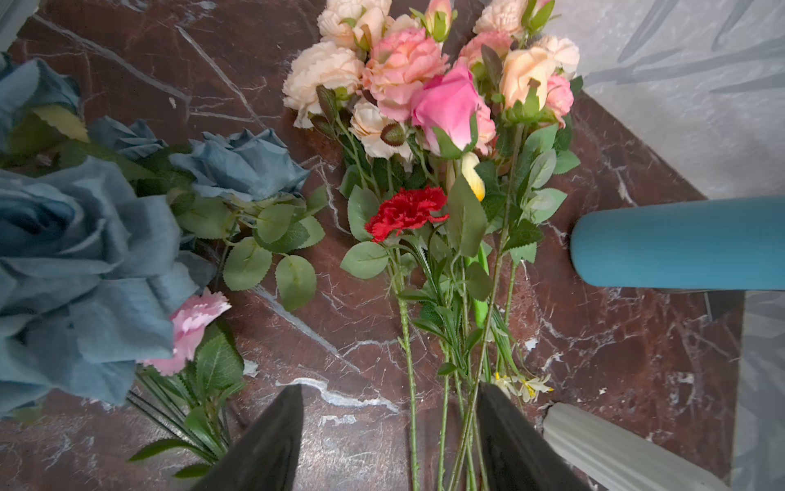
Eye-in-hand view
[request] How far left or right should I steer the arm to line up with the red carnation, in m?
[reply] right by 0.011
[request] Going by the picture from the wrist, should the gripper shift up or shift down to point at the red carnation?
[reply] up
